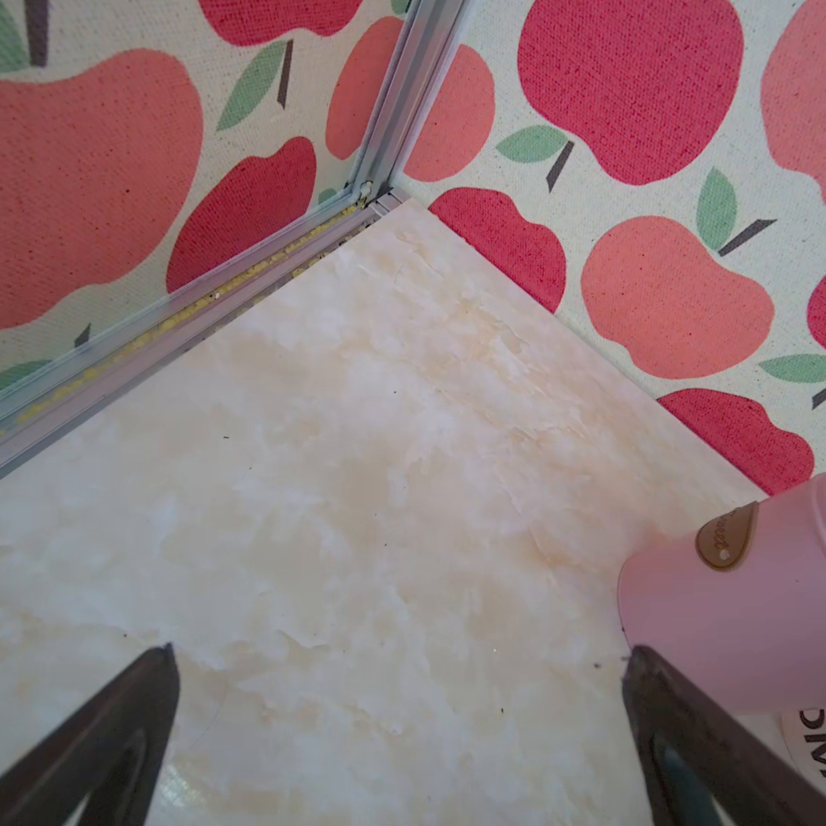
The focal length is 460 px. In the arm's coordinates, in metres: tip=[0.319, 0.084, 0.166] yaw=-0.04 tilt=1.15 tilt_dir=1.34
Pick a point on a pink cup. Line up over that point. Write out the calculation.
Pink cup: at (810, 626)
Spot straight below the gripper: (256, 732)
Offset right in the picture: about 0.253 m
Offset up in the picture: about 0.039 m
Picture right, in the arm's axes = (cos(yaw), sin(yaw)) = (cos(-0.04), sin(-0.04)) = (0.999, -0.040)
Picture up, in the arm's axes = (-sin(yaw), cos(yaw)) = (0.040, 0.999)
Move = offset right * picture right + offset up * picture up = 0.253 * (0.999, -0.040) + 0.039 * (0.040, 0.999) = (0.254, 0.029) m
Goal = tip + move = (0.319, 0.084) + (0.254, 0.029) = (0.573, 0.113) m
Length of the move = sqrt(0.254^2 + 0.029^2) = 0.256 m
Already lined up (within 0.02 m)? 0.256 >= 0.02, so no
